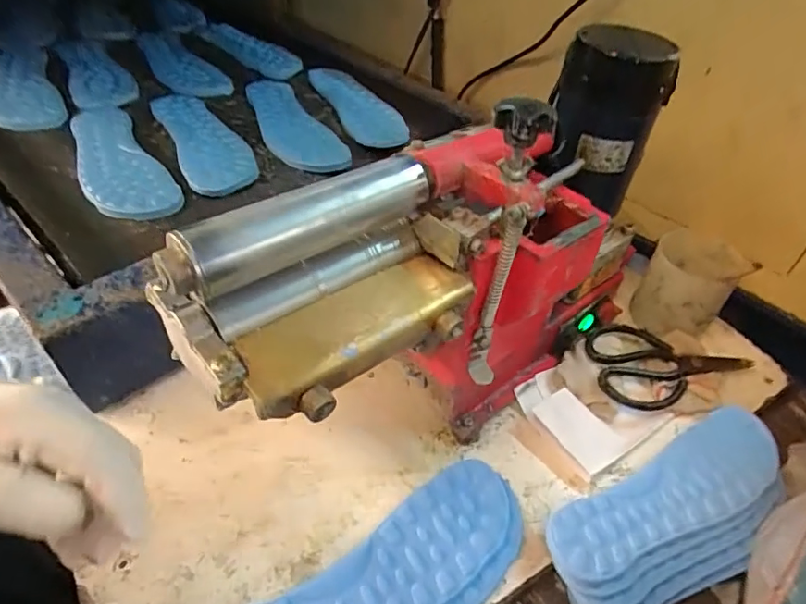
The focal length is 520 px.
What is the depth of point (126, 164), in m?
0.58
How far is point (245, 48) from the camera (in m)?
0.85
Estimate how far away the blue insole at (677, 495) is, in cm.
43.9
